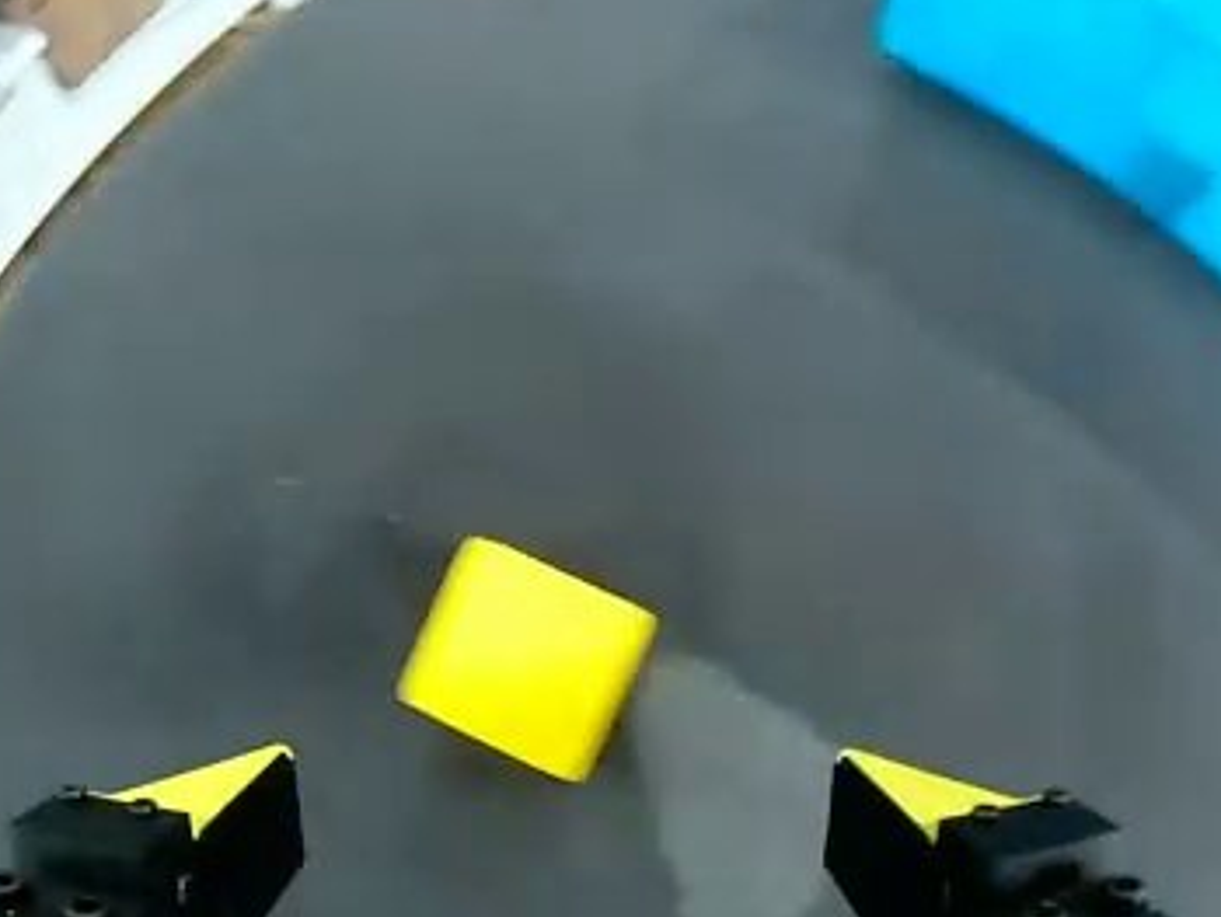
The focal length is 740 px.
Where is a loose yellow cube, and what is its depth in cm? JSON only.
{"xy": [528, 653], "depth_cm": 11.5}
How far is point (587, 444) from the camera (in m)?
0.155
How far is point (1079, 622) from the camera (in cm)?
13.6
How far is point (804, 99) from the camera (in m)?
0.181
